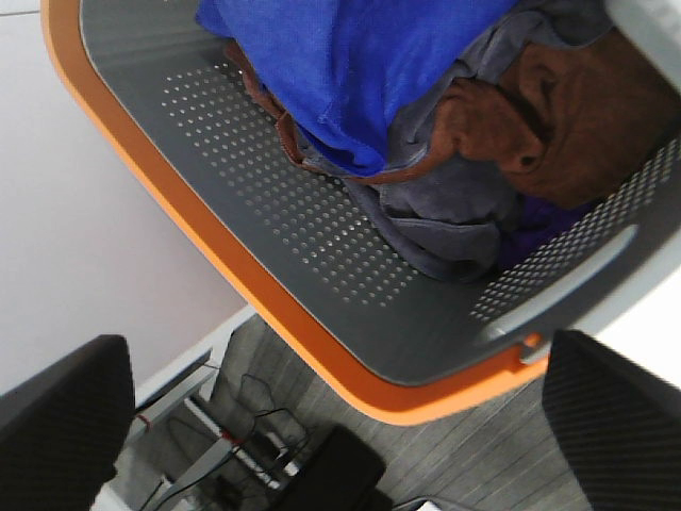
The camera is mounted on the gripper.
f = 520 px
**Work out how much the end effector should move sideways and vertically to point at the brown cloth near (553, 118).**
Right: 0.135 m, up: 0.022 m

**Sideways and up-down adjustment to point the claw at the towel near (362, 64)?**
Right: 0.020 m, up: 0.052 m

**What's the fingertip-to-target distance if the target is the grey cloth near (447, 224)?**
0.269 m

